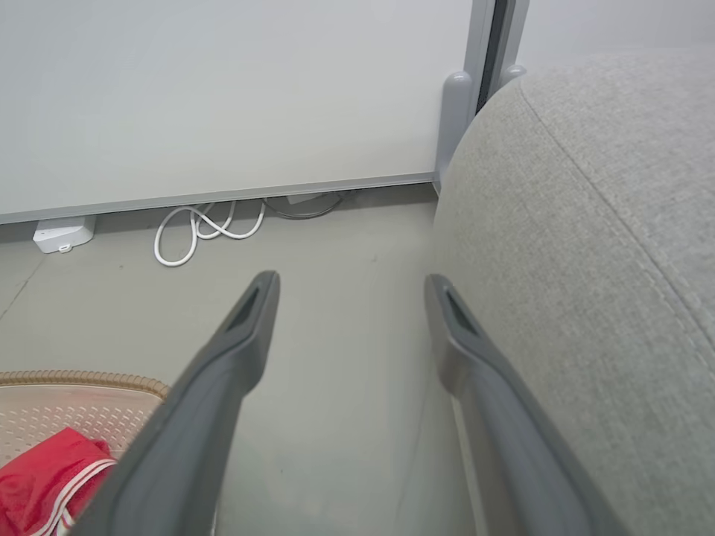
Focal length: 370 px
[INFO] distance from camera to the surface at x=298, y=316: 21.0 inches
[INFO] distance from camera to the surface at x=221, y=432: 2.8 inches
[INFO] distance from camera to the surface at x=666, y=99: 7.2 inches
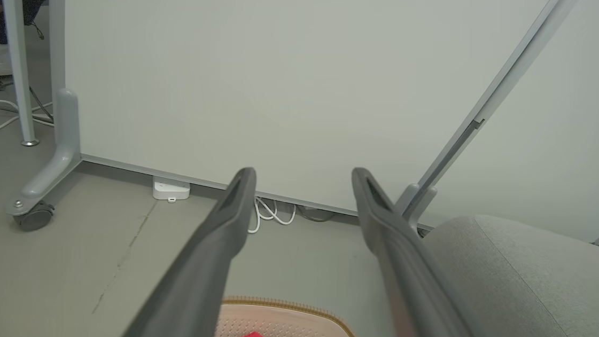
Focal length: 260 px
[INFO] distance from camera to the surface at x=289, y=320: 18.2 inches
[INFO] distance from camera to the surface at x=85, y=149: 25.7 inches
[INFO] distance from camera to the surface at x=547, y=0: 20.8 inches
